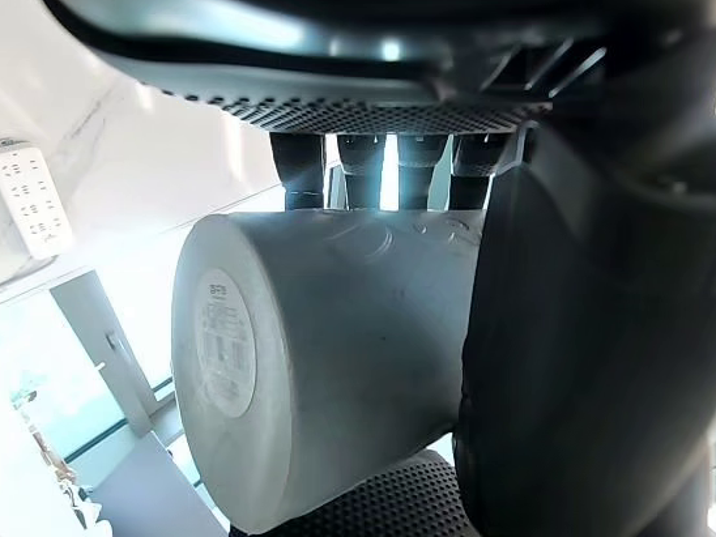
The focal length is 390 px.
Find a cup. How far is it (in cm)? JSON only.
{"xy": [314, 356], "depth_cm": 7.3}
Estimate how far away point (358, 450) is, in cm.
7.6
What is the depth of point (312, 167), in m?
0.122
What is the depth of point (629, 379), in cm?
4.9
